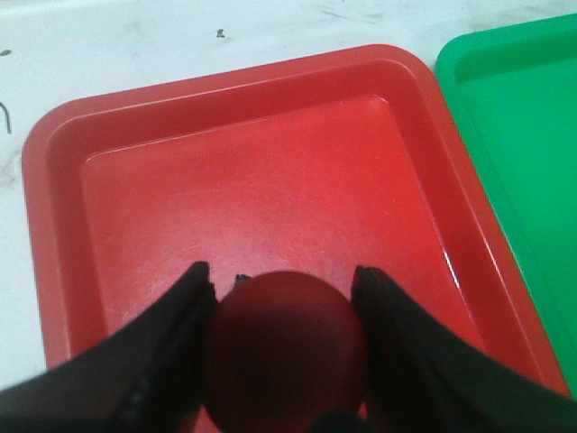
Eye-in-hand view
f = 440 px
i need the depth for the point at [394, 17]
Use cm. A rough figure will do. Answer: Around 35cm.
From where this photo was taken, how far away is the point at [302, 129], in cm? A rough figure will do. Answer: Around 31cm.
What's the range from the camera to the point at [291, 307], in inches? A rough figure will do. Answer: Around 4in.
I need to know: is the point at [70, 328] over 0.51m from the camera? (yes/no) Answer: No.
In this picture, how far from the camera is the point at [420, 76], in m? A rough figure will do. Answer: Around 0.30m.
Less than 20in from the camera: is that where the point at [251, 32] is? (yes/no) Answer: Yes.
